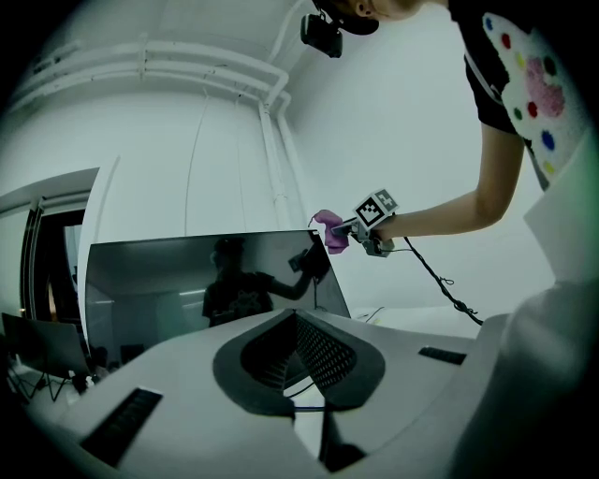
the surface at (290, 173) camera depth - 43.8 inches
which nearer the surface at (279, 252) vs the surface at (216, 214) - The surface at (279, 252)
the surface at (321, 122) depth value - 44.6 inches
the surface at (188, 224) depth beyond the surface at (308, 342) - 20.1 inches
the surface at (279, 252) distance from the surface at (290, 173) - 37.2 inches
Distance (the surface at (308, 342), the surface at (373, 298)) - 36.4 inches
